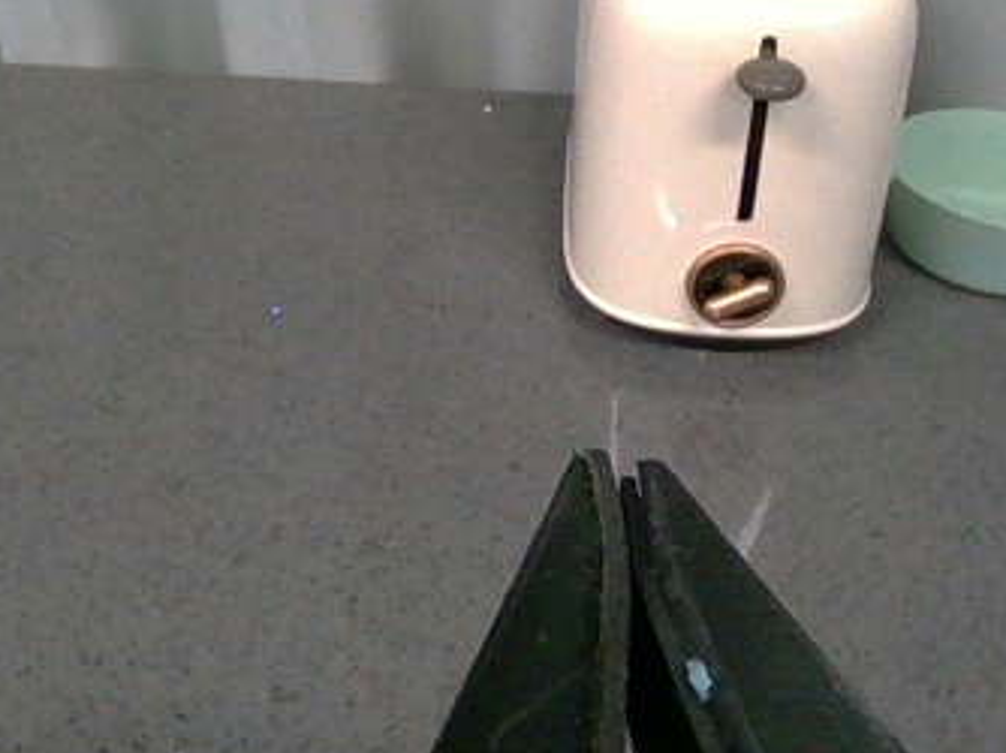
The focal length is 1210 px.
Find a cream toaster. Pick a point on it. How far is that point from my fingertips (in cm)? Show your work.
Where the fingertips would meet: pixel (607, 502), depth ≈ 10.2 cm
Cream toaster: pixel (739, 67), depth ≈ 42.7 cm
Ahead = object depth - fingertip depth = 42.7 - 10.2 = 32.5 cm
Right of the fingertips ≈ 7.5 cm
Down from the fingertips ≈ -8.6 cm
Straight-line distance = √(ahead² + right² + down²) = √(32.5² + 7.5² + (-8.6)²) = 34.4 cm
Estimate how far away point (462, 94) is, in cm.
75.4
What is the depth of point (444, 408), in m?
0.486
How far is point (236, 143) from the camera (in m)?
0.691
